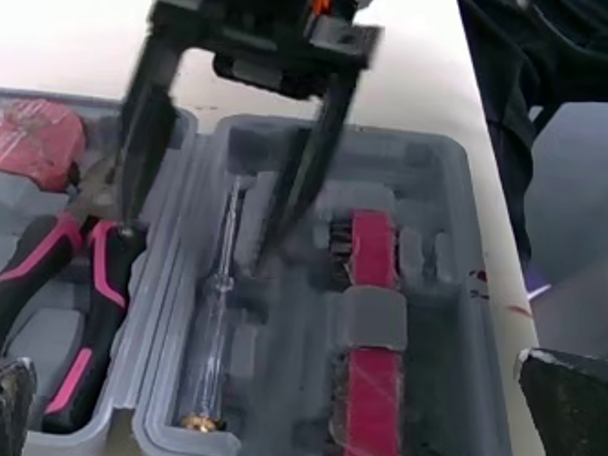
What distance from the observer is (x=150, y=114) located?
10.07 inches

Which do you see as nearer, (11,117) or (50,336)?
(50,336)

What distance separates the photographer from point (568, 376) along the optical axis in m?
0.094

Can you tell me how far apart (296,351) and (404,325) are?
1.53 inches

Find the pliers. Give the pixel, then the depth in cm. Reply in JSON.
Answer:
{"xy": [108, 285], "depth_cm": 25.3}

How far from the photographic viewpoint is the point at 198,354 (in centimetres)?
24.0

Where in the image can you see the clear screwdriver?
[214, 309]

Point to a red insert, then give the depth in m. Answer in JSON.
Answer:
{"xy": [373, 405], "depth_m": 0.231}

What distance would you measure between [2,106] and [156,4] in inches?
5.23

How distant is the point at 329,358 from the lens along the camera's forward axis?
0.250m

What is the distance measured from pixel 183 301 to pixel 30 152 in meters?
0.110

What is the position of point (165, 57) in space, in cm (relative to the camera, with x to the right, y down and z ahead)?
(-4.7, -5.8, 24.9)

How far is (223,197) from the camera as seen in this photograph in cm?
30.6

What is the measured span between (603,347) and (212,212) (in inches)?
9.78

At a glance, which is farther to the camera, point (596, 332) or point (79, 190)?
point (596, 332)

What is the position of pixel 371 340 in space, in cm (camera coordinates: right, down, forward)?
(2.3, 3.9, 25.0)

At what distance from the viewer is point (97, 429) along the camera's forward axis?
0.209 meters

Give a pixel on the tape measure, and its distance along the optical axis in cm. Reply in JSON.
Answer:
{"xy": [10, 145], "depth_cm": 30.7}

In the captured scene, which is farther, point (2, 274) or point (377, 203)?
point (377, 203)

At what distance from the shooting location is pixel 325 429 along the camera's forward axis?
0.230m

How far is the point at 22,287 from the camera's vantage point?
0.247 meters
